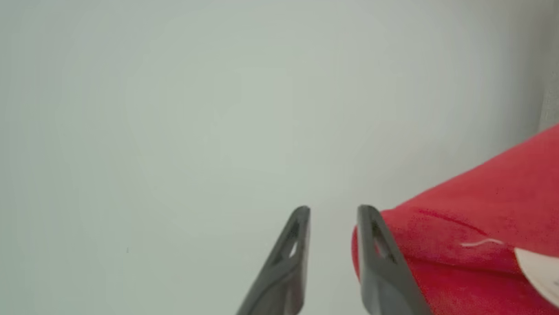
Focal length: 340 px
Estimate the camera's range to the spot at pixel 100,252. Report lengths in meters. Round it. Just the number. -> 0.26
i need the depth for the spot at pixel 351,160
Report lengths in meters. Round it. Just the number. -> 0.33
What depth does the camera see the spot at pixel 213,146 at in meters? Round it. Just the number. -> 0.30
At what distance from the camera does the spot at pixel 132,147 appear in meters? Round it. Just the number. -> 0.28
